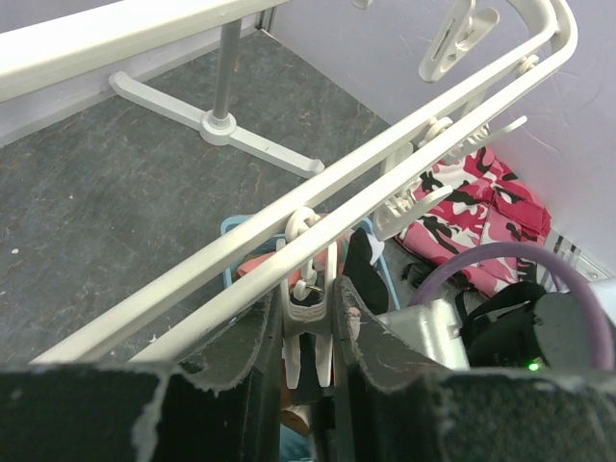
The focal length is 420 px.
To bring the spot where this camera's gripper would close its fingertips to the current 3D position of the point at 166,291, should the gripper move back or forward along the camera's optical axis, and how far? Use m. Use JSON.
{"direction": "back", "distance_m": 0.041}

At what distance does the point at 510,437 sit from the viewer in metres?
0.030

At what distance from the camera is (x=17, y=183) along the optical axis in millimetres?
558

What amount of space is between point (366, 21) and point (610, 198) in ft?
1.792

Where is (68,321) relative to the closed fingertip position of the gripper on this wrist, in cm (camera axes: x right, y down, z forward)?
(-28.0, 8.7, 33.7)

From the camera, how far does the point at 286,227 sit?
123 mm

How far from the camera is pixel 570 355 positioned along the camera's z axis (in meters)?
0.194

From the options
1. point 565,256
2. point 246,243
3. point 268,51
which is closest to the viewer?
point 246,243

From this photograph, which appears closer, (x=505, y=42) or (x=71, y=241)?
(x=71, y=241)

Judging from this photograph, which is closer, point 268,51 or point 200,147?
point 200,147

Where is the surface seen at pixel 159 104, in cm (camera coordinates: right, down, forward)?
(-24.2, -20.6, 67.9)

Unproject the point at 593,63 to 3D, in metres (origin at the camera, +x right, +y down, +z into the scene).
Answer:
(0.428, -0.252, 0.612)

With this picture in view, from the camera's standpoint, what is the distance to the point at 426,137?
0.489 feet

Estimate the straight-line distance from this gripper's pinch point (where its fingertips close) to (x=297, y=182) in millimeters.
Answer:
557

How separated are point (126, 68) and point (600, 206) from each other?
859 mm

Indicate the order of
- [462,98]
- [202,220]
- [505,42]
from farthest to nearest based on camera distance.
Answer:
[505,42]
[202,220]
[462,98]

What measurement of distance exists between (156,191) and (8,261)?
20.1 centimetres

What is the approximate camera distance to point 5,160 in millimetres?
569

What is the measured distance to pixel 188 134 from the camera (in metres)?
0.683

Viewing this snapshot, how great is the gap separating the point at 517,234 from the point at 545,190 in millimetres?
124

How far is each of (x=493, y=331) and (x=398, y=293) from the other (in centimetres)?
41.3

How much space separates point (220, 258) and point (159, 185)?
0.547 meters

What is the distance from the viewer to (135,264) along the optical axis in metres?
0.545

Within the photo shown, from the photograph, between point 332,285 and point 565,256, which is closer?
point 332,285

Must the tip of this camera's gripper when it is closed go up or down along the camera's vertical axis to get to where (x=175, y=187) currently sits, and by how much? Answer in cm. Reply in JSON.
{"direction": "up", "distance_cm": 8.4}

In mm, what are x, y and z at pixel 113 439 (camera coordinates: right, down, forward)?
(-14, 15, 30)

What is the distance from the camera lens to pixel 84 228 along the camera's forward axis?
1.807ft
